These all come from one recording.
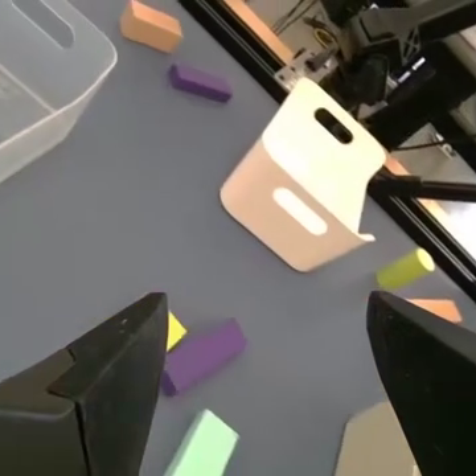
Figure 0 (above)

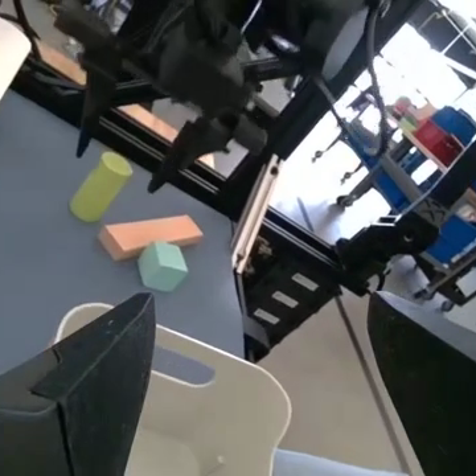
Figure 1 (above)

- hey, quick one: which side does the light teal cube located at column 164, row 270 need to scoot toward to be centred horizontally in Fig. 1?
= right
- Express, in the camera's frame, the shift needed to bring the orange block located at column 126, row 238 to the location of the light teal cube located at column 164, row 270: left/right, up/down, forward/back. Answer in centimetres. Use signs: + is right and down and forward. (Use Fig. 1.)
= [+3.5, +2.7, -1.2]
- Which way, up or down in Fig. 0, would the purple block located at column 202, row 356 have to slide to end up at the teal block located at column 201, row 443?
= down
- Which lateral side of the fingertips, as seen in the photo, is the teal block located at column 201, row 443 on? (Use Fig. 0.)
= left
